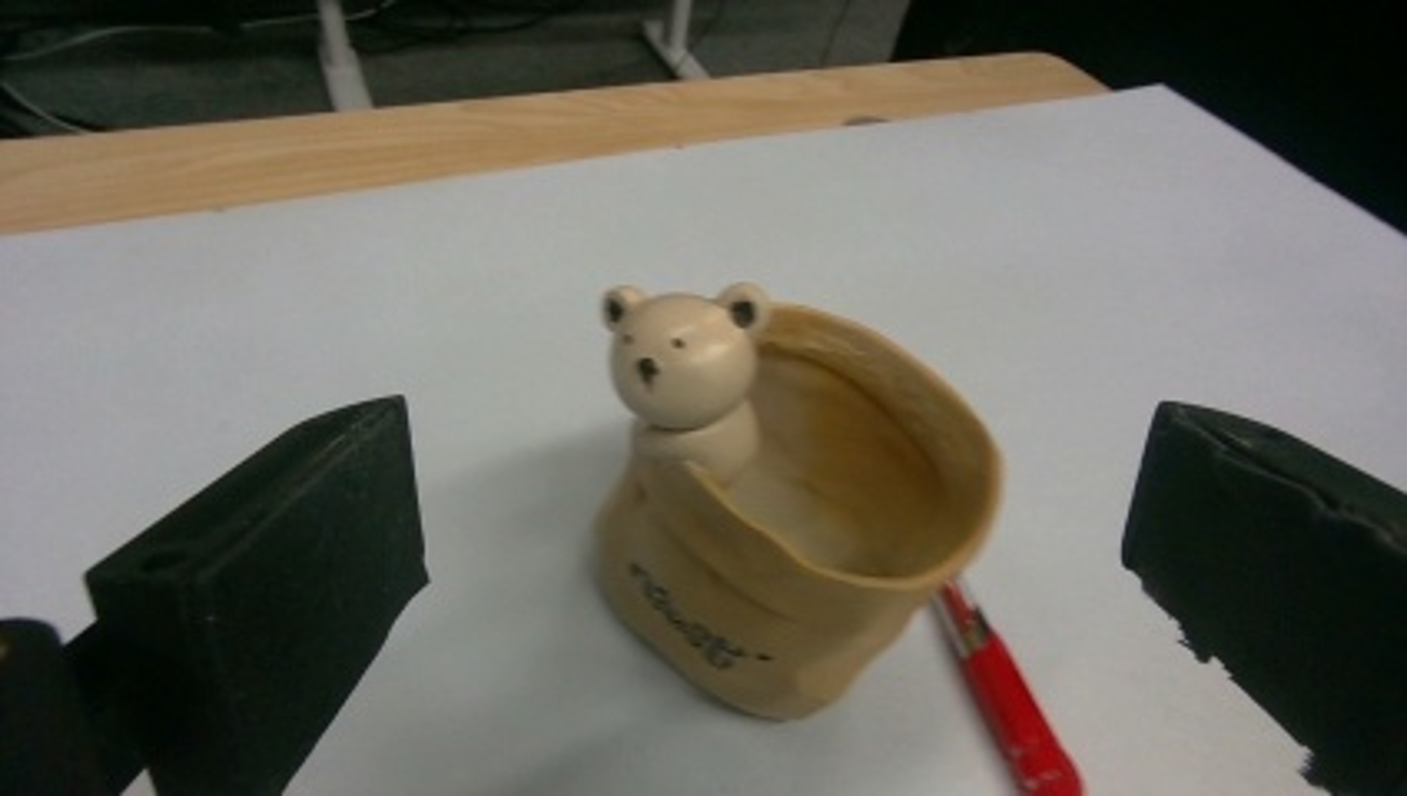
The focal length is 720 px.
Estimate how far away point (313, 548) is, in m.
0.068
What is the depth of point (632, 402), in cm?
13.2
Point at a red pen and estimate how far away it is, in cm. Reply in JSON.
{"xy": [1036, 761], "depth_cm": 18.3}
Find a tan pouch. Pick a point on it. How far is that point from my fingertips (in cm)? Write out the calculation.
Where the fingertips would meet: pixel (765, 446), depth: about 11.4 cm
Tan pouch: pixel (768, 575), depth: about 13.7 cm
Forward = object depth - fingertip depth = 13.7 - 11.4 = 2.3 cm
Right of the fingertips: about 0.3 cm
Down from the fingertips: about 2.6 cm
Distance = sqrt(forward^2 + right^2 + down^2) = sqrt(2.3^2 + 0.3^2 + 2.6^2) = 3.5 cm
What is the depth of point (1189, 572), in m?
0.078
